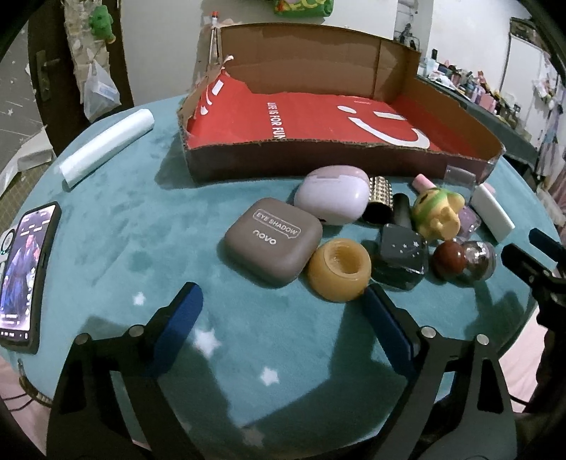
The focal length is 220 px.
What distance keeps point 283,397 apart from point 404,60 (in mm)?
515

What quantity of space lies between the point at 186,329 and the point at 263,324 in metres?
0.04

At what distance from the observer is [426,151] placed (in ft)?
0.50

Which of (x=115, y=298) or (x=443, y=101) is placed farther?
(x=443, y=101)

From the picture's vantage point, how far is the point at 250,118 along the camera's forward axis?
0.829 ft

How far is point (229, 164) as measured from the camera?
0.529 ft

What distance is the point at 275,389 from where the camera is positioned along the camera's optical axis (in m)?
0.08

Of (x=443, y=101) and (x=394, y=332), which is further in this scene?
(x=443, y=101)

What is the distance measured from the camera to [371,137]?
23.8 cm

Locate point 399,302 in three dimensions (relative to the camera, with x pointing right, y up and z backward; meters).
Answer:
(0.072, -0.046, -0.113)

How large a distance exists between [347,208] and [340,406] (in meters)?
0.11

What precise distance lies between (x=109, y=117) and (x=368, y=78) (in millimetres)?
577

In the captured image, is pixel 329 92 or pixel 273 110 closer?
pixel 273 110

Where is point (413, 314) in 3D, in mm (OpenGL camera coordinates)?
(80, -54, -106)

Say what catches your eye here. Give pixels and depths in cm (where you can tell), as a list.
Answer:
- yellow ring [340,269]
- eye shadow case [272,240]: 11.9 cm
- cardboard box [318,162]: 16.8 cm

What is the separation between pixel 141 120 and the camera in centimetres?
23.4

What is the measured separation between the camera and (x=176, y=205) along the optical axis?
0.521 feet

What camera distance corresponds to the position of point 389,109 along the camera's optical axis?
0.34 meters
